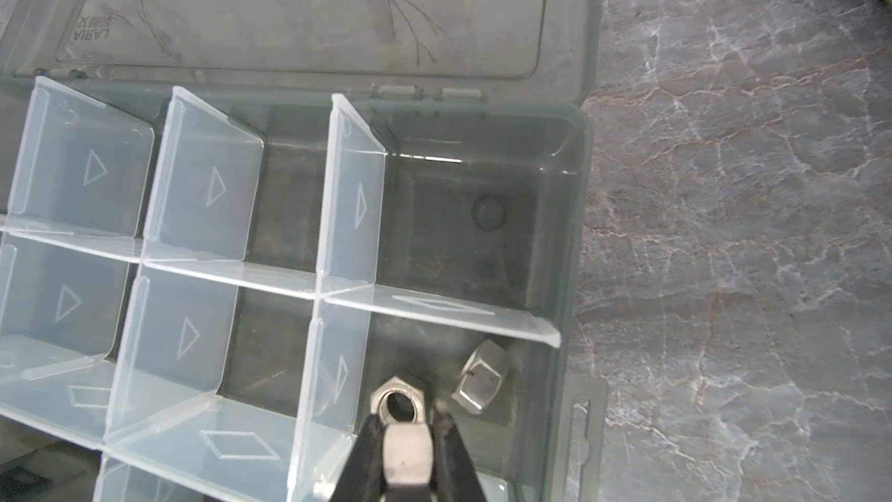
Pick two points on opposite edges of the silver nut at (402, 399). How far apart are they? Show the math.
Real size ≈ 2.2 cm
Edges: (370, 402), (424, 398)
Apparent size = √((424 − 370)² + (402 − 398)²) = 54 px
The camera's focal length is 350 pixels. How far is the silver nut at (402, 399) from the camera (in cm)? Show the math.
Depth = focal length × real size / apparent size = 350 × 2.2 / 54 = 14.3 cm
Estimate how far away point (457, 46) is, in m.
0.167
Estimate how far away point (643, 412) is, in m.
0.138
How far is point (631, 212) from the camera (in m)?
0.146
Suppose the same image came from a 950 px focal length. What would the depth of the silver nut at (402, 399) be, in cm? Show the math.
Depth = focal length × real size / apparent size = 950 × 2.2 / 54 = 38.7 cm
